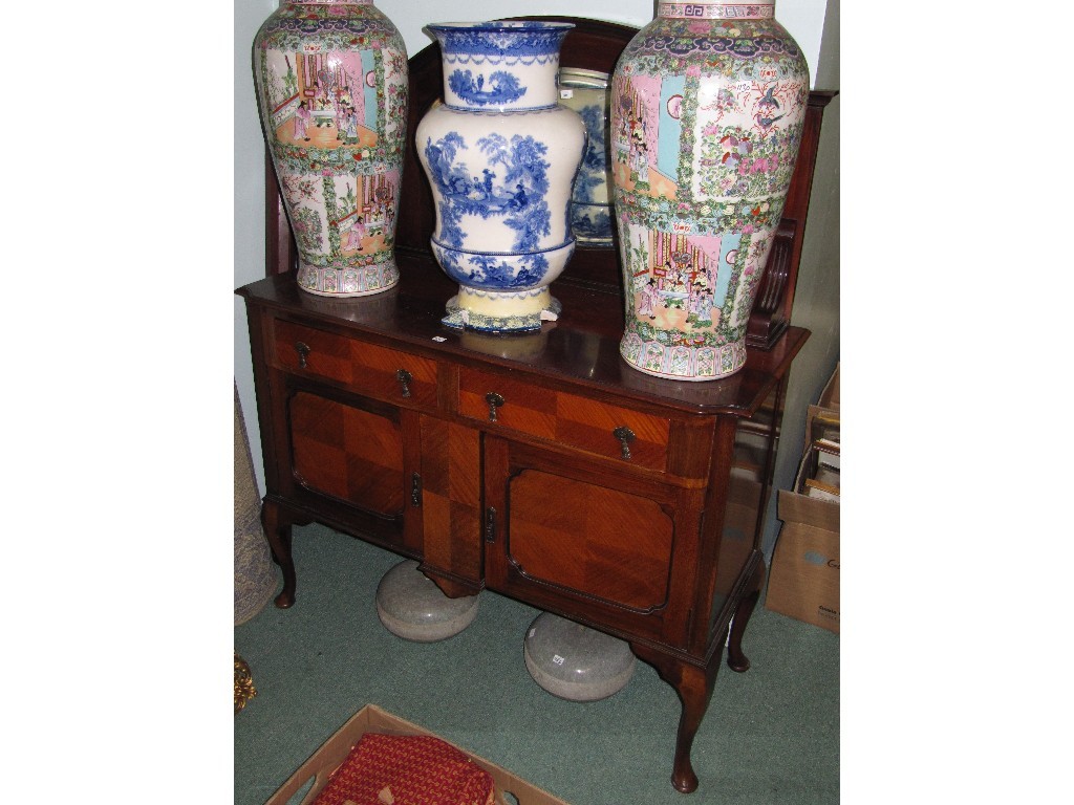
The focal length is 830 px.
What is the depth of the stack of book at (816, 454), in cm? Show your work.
Edge pixels: (833, 411), (815, 498)
Real size ≈ 24.7 cm
Size in pixels = sqrt((833 - 815)^2 + (498 - 411)^2) = 89 px
Depth = focal length * real size / size in pixels = 830 * 24.7 / 89 = 230.3 cm
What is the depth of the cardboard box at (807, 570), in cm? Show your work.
Edge pixels: (817, 498), (802, 622)
Real size ≈ 33.6 cm
Size in pixels = sqrt((817 - 802)^2 + (622 - 498)^2) = 125 px
Depth = focal length * real size / size in pixels = 830 * 33.6 / 125 = 223.1 cm
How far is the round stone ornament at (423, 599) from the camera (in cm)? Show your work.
Edge pixels: (380, 579), (468, 626)
Real size ≈ 26.2 cm
Size in pixels = sqrt((468 - 380)^2 + (626 - 579)^2) = 100 px
Depth = focal length * real size / size in pixels = 830 * 26.2 / 100 = 217.5 cm
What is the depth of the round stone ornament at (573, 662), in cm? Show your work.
Edge pixels: (524, 638), (631, 678)
Real size ≈ 27.7 cm
Size in pixels = sqrt((631 - 524)^2 + (678 - 638)^2) = 114 px
Depth = focal length * real size / size in pixels = 830 * 27.7 / 114 = 201.7 cm
